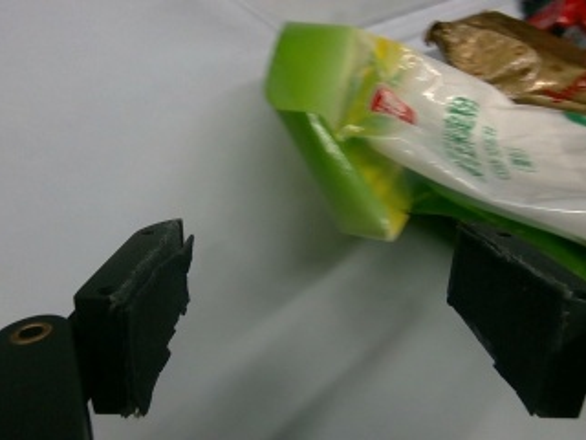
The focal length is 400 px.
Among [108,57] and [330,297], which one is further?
[108,57]

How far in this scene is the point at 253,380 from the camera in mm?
134

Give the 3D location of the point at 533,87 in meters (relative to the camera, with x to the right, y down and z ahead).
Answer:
(0.130, -0.072, 0.217)

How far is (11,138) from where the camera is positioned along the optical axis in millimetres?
191

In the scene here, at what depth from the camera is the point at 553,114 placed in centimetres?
18.4

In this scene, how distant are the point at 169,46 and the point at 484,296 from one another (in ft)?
0.804

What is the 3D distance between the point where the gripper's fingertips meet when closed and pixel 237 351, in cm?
5.3

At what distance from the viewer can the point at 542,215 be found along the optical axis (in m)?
0.135

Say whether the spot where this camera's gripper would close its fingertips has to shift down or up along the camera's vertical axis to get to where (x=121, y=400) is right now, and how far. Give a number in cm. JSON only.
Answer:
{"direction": "down", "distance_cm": 2.4}

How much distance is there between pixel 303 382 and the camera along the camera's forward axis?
135 mm

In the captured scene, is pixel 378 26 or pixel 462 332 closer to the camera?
pixel 462 332

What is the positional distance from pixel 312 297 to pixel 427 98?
10.0cm

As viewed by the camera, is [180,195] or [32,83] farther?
[32,83]

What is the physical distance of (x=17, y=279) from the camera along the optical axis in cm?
14.6

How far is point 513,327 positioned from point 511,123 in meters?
0.127

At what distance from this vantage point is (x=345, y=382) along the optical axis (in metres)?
0.137

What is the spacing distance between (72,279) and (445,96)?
0.567 feet

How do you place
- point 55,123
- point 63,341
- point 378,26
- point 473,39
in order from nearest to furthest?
point 63,341 → point 55,123 → point 473,39 → point 378,26

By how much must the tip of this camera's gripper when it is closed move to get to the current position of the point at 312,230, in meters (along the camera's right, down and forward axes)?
(0.001, -0.003, 0.062)

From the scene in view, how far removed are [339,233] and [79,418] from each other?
0.138 m

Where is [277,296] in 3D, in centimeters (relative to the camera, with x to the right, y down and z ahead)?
(-0.6, 2.9, 15.4)

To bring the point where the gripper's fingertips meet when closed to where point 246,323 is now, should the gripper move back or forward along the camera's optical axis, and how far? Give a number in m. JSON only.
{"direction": "forward", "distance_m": 0.032}

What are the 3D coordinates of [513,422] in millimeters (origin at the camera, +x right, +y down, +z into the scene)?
(75, 69, 135)

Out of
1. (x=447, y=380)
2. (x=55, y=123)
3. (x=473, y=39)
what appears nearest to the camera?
(x=447, y=380)

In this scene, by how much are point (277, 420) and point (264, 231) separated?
0.246ft

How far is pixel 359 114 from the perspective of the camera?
6.16 inches

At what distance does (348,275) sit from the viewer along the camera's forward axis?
0.164 m
